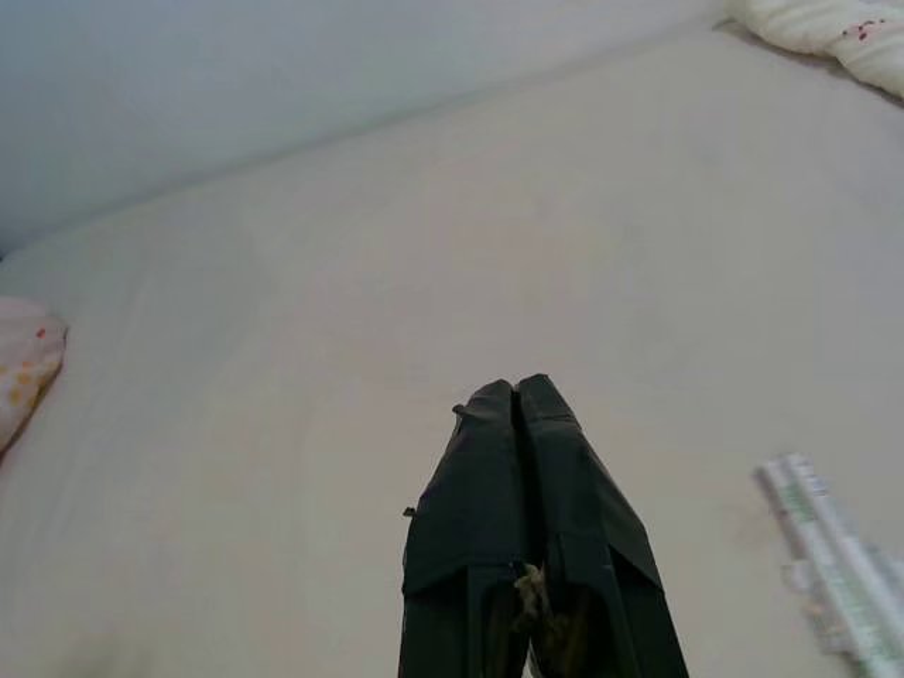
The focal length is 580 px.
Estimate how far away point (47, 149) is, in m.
0.866
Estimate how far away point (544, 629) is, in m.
0.065
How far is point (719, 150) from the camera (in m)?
0.612
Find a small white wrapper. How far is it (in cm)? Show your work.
Position in the image: (829, 564)
Opposite edges: (797, 590), (876, 546)
Size in pixels = √((876 − 797)² + (590 − 546)²) = 90 px
True size ≈ 5.0 cm
Distance = focal length × true size ÷ size in pixels = 580 × 5.0 ÷ 90 = 32.2 cm
